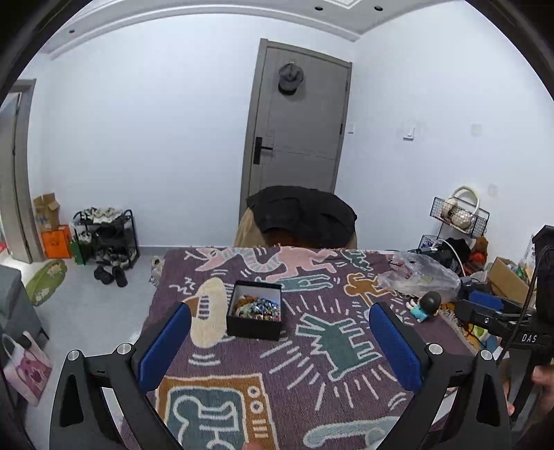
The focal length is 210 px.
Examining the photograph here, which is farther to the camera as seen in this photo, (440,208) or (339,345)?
(440,208)

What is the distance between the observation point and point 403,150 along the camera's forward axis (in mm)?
1090

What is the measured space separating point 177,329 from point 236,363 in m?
0.296

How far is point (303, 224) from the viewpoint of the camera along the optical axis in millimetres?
903

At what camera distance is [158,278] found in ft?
1.797

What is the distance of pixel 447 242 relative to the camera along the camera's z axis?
0.660 metres

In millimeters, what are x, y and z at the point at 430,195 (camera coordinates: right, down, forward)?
(826, -249, 928)

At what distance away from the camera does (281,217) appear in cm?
84.3

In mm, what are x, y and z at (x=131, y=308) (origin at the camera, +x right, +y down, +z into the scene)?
(-1064, 487, 1215)

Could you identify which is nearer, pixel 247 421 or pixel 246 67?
pixel 247 421

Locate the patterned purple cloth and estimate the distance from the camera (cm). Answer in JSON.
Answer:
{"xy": [312, 363], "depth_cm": 34.6}

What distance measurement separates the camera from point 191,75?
1.232 metres

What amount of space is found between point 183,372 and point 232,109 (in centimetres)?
176.3

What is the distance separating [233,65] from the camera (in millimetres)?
1276

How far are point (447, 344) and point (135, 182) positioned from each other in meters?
2.170

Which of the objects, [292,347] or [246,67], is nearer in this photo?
[292,347]

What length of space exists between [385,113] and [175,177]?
1.731 meters

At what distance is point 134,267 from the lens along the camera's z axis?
63.80 inches

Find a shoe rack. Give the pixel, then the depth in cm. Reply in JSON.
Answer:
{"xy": [107, 234], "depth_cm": 143.9}

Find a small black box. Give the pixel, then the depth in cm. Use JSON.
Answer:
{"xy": [255, 313], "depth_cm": 41.7}
